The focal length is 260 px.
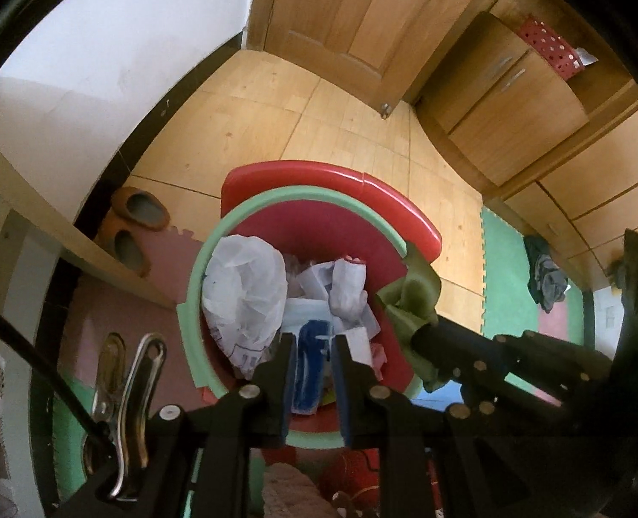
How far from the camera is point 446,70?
2.866 ft

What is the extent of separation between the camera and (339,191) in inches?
11.13

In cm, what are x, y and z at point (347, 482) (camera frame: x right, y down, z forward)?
(6.2, 45.4, 38.7)

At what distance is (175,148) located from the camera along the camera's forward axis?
0.759 meters

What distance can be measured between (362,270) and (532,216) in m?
1.260

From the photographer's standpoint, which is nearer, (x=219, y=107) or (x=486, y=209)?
(x=219, y=107)

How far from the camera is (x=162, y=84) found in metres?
0.638

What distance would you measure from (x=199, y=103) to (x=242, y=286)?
100.8 centimetres

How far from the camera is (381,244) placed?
0.969 ft

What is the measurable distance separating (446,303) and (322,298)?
73.8cm

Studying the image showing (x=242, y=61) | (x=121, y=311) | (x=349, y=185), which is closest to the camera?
(x=349, y=185)

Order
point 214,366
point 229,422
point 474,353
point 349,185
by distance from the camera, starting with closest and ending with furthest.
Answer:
point 229,422 < point 474,353 < point 214,366 < point 349,185

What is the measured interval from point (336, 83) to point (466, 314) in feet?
3.903

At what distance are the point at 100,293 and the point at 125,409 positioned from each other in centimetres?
77.5

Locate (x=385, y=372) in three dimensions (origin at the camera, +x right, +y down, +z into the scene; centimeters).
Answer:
(7.7, 12.9, 27.4)

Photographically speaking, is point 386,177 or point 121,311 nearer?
point 121,311

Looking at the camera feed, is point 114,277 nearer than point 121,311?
Yes

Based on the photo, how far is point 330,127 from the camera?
0.969 m

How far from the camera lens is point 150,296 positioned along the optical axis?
499mm

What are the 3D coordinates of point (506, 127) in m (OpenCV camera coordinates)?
(0.758, -0.547, 0.756)

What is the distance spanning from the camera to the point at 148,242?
0.643m

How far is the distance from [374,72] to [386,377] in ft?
3.894

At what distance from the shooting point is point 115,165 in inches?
23.30
